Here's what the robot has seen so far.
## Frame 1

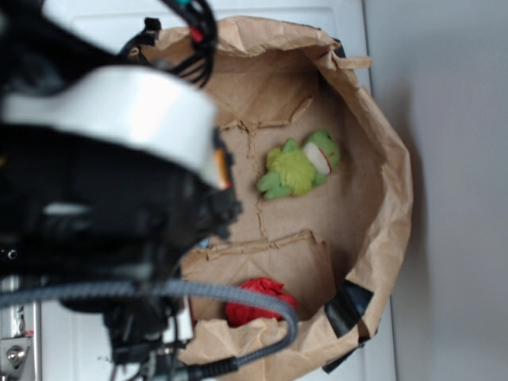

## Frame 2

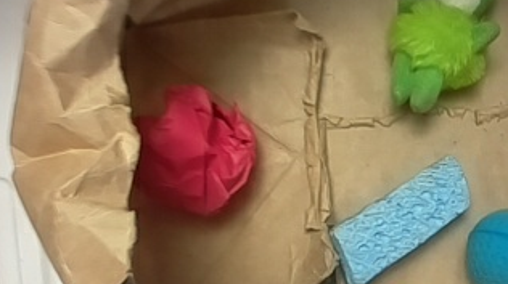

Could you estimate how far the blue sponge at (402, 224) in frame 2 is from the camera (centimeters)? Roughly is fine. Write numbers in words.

Twenty-three centimetres

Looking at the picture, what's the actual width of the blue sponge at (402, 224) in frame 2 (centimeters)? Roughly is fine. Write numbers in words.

Three centimetres

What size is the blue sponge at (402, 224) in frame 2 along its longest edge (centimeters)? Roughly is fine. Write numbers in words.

Seven centimetres

